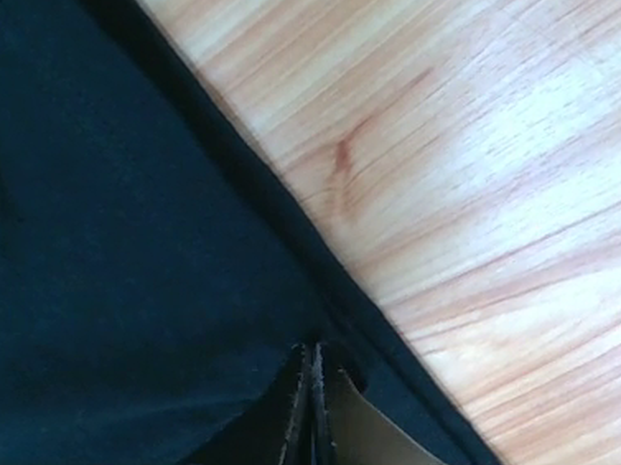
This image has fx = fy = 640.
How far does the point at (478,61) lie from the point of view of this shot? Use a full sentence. Measured from the camera, the point at (478,61) is 12.8 cm away.
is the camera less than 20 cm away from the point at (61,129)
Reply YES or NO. YES
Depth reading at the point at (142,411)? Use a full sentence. The point at (142,411) has a depth from the camera of 16.5 cm.
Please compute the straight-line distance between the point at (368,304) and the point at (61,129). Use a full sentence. The estimated distance from the point at (61,129) to the point at (368,304) is 7.8 cm.
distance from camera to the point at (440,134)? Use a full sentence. Relative to the camera, the point at (440,134) sits at a depth of 13.4 cm.
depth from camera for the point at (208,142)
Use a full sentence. The estimated depth of the point at (208,142) from the camera is 13.7 cm.
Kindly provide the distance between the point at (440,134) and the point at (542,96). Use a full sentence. The point at (440,134) and the point at (542,96) are 2.1 cm apart.
